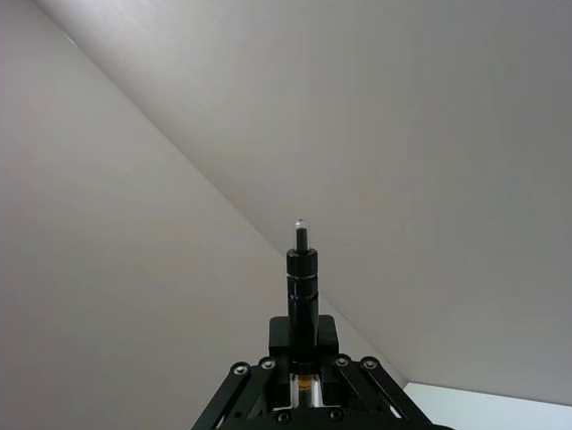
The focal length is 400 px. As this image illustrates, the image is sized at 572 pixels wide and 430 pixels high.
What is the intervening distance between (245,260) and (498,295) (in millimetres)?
562

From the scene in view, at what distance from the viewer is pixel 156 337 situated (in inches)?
30.07

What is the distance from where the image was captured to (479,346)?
0.505 metres

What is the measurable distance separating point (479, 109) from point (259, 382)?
227 mm

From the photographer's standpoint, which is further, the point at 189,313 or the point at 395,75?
the point at 189,313

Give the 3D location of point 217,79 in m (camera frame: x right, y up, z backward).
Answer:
(-0.090, 0.179, -0.519)

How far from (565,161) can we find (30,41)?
1060 mm

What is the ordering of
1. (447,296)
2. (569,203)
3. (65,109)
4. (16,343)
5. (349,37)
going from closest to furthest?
(569,203)
(349,37)
(447,296)
(16,343)
(65,109)

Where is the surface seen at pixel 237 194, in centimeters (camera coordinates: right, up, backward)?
(-10.0, 4.2, -82.4)

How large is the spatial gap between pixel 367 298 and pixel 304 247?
1.838 ft

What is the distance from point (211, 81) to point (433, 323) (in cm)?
45.7

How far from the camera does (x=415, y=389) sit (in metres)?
0.771

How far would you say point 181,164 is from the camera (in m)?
0.903

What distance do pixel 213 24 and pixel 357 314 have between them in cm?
57.3

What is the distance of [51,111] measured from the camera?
855 millimetres

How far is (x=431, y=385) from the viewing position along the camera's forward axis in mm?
749

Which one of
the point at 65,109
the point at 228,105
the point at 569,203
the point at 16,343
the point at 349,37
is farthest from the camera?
the point at 65,109

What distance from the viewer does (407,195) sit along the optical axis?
39.1cm

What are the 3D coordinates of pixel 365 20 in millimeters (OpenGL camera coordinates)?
(57, 139, -278)

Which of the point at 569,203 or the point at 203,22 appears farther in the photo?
the point at 203,22

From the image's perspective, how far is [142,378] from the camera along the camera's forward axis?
0.733 metres

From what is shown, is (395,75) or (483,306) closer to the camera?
(395,75)

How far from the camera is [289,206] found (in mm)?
653
